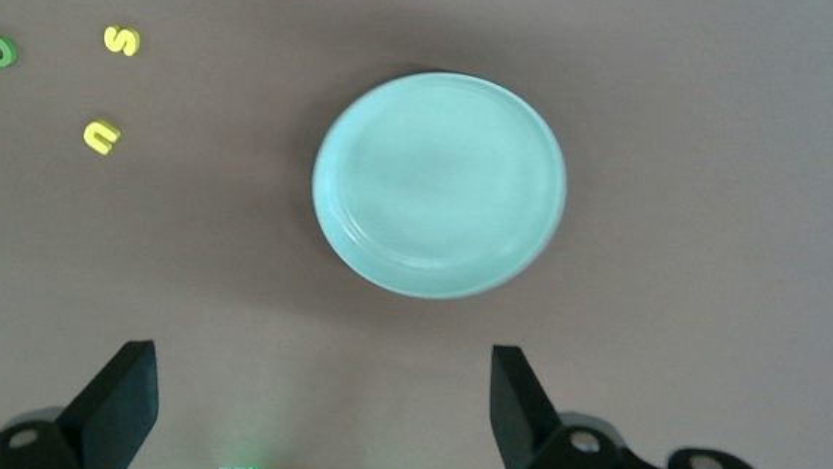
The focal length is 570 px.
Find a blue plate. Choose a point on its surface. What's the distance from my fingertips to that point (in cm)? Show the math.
Where the fingertips would meet: pixel (329, 359), depth: about 16.4 cm
Blue plate: pixel (440, 172), depth: about 47.1 cm
Ahead = object depth - fingertip depth = 47.1 - 16.4 = 30.7 cm
Right of the fingertips: about 7.1 cm
Down from the fingertips: about -4.3 cm
Total distance = sqrt(ahead^2 + right^2 + down^2) = sqrt(30.7^2 + 7.1^2 + (-4.3)^2) = 31.8 cm
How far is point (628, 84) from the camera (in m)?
0.440
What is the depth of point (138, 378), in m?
0.138
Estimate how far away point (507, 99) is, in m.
0.431
